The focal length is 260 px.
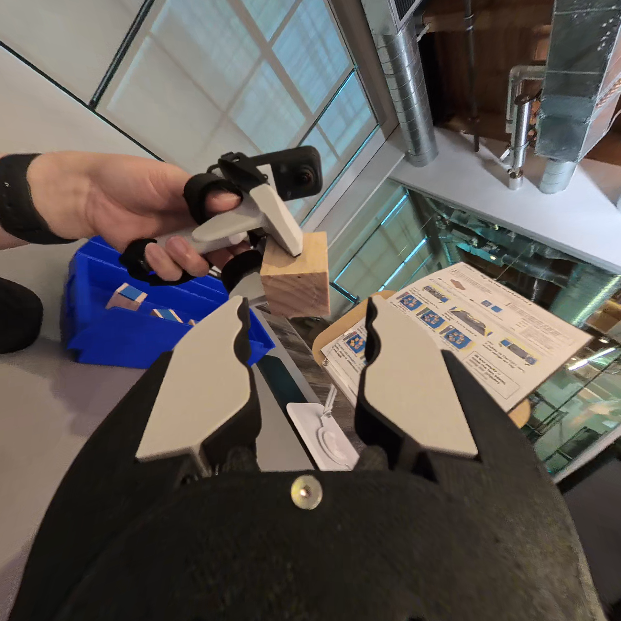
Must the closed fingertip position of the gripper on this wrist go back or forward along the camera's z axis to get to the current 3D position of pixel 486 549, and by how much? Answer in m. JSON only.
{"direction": "back", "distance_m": 0.102}

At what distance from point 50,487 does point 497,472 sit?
32.9cm

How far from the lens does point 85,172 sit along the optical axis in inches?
7.20

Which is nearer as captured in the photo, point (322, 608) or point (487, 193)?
point (322, 608)

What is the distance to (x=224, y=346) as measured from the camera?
0.093m

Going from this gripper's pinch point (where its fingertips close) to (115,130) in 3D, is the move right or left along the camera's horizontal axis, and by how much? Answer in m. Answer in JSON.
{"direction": "left", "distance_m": 1.553}

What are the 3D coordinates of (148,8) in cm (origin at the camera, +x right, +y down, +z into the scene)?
(-113.3, -211.0, 182.1)

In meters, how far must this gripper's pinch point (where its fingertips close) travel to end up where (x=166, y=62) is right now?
2.931

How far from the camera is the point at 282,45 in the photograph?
2.359m

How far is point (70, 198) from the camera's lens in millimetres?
185

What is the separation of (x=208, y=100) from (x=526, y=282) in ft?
16.913

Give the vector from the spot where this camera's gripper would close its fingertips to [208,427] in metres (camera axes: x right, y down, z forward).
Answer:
(-0.025, 0.036, -0.079)

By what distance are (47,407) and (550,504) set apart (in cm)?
38.6

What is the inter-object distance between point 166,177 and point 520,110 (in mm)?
2717

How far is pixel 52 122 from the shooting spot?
6.111 ft

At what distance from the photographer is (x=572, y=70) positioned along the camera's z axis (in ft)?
4.938

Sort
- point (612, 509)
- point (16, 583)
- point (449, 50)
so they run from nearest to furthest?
point (16, 583), point (612, 509), point (449, 50)

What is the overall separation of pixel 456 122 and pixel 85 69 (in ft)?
11.753

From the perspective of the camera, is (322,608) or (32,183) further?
(32,183)

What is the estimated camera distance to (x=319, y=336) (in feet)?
1.883

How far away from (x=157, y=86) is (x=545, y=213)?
3.495m

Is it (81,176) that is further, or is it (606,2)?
(606,2)

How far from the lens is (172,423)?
6.7 cm

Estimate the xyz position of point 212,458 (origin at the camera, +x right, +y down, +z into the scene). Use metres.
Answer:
(-0.025, 0.037, 0.065)

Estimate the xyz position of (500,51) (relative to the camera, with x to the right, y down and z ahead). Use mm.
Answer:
(1695, -2313, 2325)

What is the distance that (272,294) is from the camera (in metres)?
0.156

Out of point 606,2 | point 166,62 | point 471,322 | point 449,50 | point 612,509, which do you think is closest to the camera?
point 471,322
